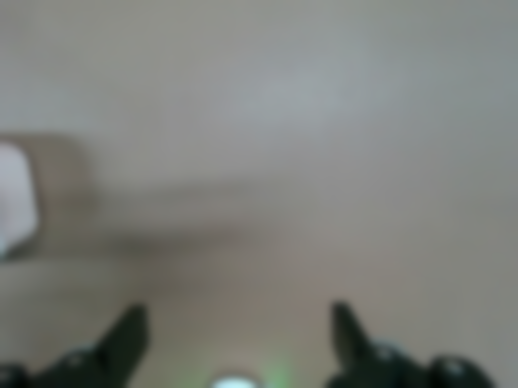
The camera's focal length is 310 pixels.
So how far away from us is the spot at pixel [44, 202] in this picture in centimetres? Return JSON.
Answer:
{"answer_cm": 62.2}
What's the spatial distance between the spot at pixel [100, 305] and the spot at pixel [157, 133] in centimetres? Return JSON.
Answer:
{"answer_cm": 39.3}
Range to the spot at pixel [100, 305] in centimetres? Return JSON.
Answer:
{"answer_cm": 66.8}
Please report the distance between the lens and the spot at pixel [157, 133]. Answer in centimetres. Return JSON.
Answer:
{"answer_cm": 60.1}
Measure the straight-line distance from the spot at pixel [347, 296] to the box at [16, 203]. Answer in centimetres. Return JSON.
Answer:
{"answer_cm": 66.0}
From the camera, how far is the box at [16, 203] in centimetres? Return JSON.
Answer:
{"answer_cm": 54.0}
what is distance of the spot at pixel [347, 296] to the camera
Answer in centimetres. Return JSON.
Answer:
{"answer_cm": 67.4}
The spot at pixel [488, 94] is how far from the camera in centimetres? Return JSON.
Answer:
{"answer_cm": 59.6}
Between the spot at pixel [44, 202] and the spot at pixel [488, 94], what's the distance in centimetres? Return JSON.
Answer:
{"answer_cm": 89.7}
